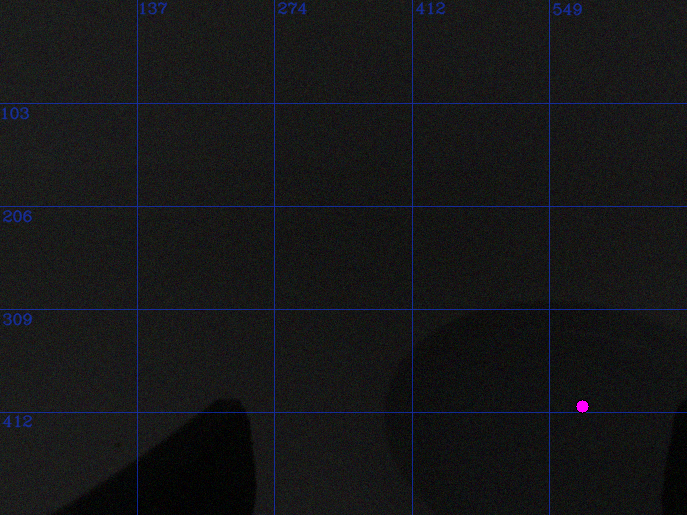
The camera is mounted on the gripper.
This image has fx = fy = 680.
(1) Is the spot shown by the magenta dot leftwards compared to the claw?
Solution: no
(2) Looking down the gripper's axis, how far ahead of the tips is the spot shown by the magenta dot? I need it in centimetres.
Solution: approximately 21.3 cm
